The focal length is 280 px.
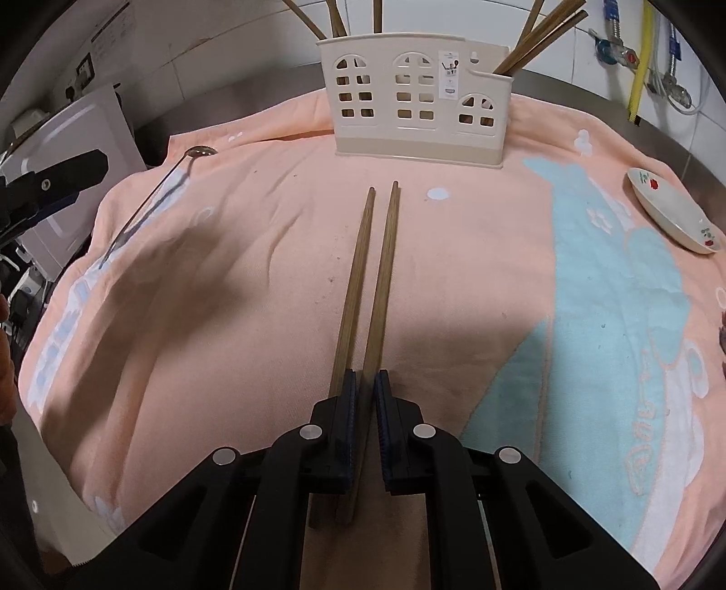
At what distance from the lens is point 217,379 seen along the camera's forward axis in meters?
0.13

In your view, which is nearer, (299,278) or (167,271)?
(299,278)

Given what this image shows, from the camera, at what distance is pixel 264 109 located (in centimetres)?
33.8

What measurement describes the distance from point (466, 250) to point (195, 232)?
9.11 inches

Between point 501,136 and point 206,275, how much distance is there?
30.2 centimetres

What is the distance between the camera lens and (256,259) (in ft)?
0.61

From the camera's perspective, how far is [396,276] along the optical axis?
16.5 cm

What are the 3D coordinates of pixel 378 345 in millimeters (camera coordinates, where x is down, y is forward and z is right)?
(18, 138, 8)

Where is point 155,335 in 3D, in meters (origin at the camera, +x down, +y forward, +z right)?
(0.018, 0.155, -0.144)

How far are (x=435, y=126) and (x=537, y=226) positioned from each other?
14.1 centimetres

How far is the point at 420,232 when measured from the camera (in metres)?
0.19

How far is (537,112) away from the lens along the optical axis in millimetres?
256

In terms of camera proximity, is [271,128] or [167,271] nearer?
[167,271]

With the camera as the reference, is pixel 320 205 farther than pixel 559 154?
No

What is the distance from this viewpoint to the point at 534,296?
0.480 ft

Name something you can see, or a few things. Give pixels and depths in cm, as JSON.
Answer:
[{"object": "holder", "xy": [418, 114], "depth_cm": 22.3}, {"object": "towel", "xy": [227, 318], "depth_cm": 15.8}]

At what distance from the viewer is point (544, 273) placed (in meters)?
0.16

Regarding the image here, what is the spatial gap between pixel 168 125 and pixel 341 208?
0.48 m
